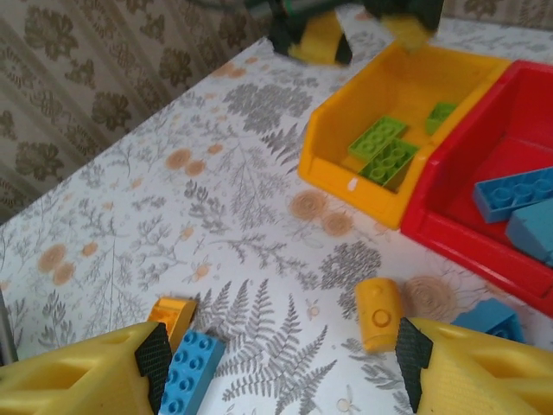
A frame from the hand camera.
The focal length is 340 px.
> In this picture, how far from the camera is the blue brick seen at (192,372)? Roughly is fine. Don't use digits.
Twenty-seven centimetres.
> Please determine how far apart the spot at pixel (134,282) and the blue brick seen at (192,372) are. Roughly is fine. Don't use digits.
Fourteen centimetres.
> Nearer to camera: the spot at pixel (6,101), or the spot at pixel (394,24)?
The spot at pixel (394,24).
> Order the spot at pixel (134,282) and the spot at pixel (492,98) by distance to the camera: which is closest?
The spot at pixel (492,98).
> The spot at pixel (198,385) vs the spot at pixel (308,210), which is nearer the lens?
The spot at pixel (198,385).
